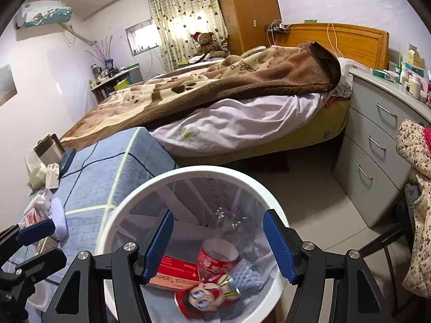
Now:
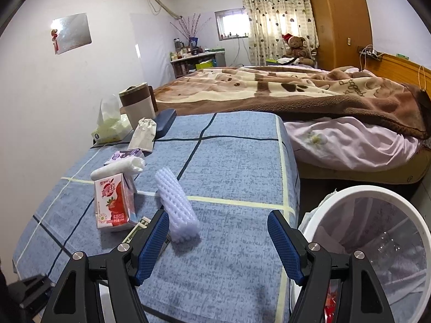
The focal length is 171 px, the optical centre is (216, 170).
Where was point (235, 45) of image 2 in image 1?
[148, 57]
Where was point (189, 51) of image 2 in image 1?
[106, 74]
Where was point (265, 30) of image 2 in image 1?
[174, 34]
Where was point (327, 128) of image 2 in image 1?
[200, 119]
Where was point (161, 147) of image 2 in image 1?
[63, 182]
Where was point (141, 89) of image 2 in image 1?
[45, 140]
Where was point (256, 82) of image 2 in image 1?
[151, 94]
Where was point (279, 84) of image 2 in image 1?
[170, 89]
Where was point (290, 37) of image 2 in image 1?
[199, 34]
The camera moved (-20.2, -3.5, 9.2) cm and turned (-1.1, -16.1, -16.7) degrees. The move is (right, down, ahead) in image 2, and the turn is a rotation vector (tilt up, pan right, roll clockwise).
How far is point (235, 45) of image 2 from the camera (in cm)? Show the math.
Match in image 1: (148, 57)
Lens distortion: too large to triangulate
Estimated depth ≈ 207.2 cm
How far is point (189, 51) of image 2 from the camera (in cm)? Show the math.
Match in image 1: (106, 74)
Lens distortion: too large to triangulate
Estimated depth ≈ 210.7 cm
